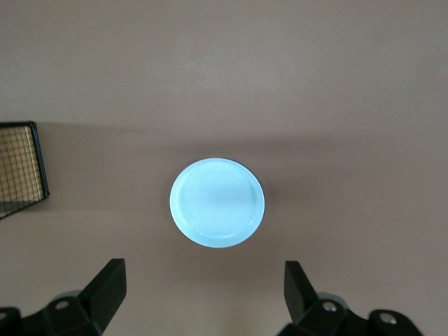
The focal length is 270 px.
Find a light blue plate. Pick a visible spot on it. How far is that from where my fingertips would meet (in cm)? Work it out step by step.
Where the fingertips would meet: at (207, 267), depth ≈ 16.4 cm
Light blue plate: at (217, 197), depth ≈ 53.8 cm
Ahead = object depth − fingertip depth = 53.8 − 16.4 = 37.4 cm
Right of the fingertips ≈ -0.6 cm
Down from the fingertips ≈ -0.3 cm
Total distance = √(ahead² + right² + down²) = √(37.4² + (-0.6)² + (-0.3)²) = 37.4 cm
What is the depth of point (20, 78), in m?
0.510
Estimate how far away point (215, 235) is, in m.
0.551
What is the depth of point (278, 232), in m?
0.553
